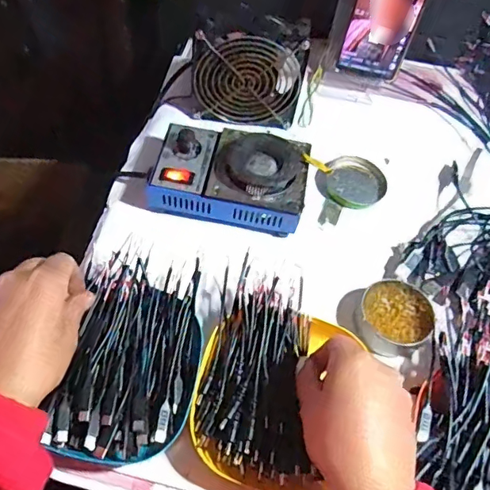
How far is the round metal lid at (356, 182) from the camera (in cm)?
54.4
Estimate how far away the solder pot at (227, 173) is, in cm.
50.2
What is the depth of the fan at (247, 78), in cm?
53.9
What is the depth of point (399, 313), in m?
0.426
